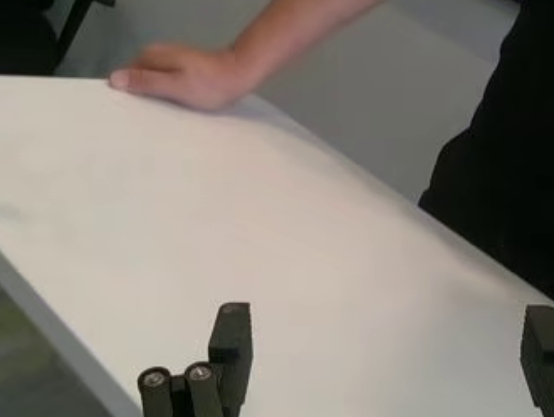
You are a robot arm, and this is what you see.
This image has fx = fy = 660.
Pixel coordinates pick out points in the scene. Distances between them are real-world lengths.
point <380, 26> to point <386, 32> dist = 2.0cm.
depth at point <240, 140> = 59.7cm.
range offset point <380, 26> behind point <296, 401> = 98.1cm.
